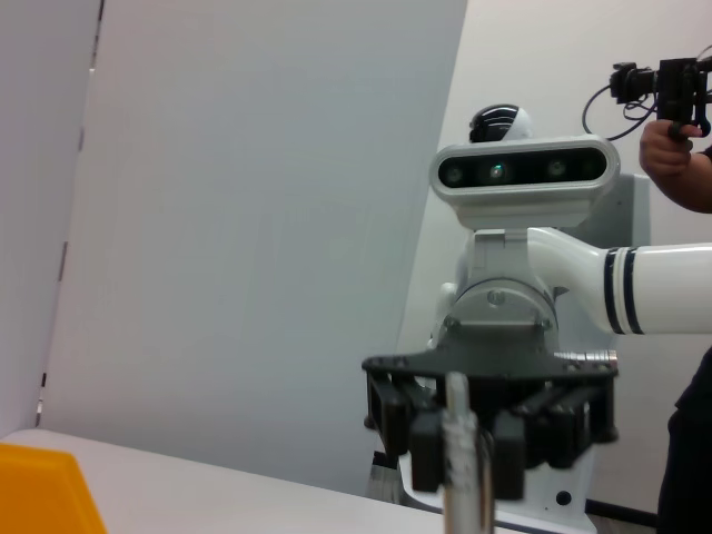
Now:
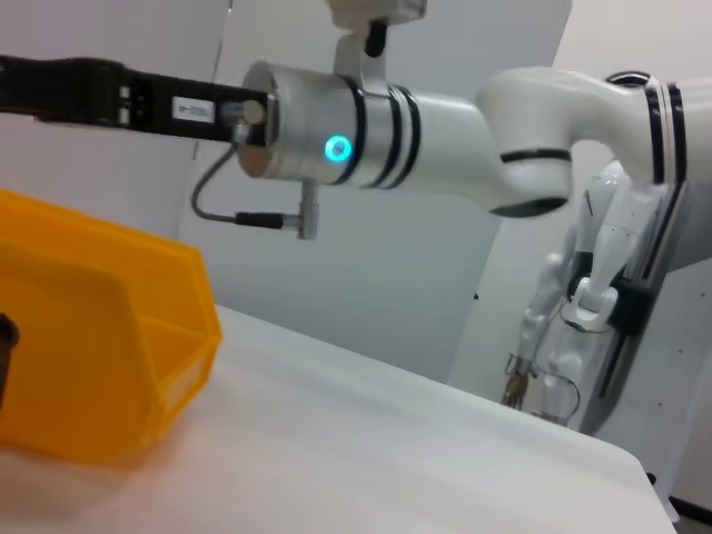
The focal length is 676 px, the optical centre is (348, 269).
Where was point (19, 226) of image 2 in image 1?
out of view
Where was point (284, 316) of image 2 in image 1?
[184, 439]
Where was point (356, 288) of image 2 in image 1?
[262, 397]
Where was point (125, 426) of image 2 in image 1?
out of view
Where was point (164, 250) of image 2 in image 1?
[28, 466]
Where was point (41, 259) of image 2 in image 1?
out of view
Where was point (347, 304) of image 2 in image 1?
[254, 415]
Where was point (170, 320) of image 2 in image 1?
out of view
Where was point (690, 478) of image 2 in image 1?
[598, 479]
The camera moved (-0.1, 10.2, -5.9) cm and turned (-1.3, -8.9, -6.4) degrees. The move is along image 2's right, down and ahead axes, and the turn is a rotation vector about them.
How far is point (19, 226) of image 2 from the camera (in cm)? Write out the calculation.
Same point in image 1: out of view, so can't triangulate
Estimated depth ≈ 49.3 cm
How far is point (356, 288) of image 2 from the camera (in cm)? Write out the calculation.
Same point in image 1: (262, 397)
Lens distortion: small
With the camera's turn undone = (262, 397) rotated by (1.3, 8.9, 6.4) degrees = (355, 376)
Parallax in y = 376 − 288 = 88 px
Pixels from centre = 376 − 269 = 107 px
Depth = (focal length × move down − pixels from centre × move ahead) ÷ parallax = (676 × 10.2 − 107 × (-5.9)) ÷ 88 = (6895.2 − (-631.3)) ÷ 88 = 7526.5 ÷ 88 = 85.5 cm
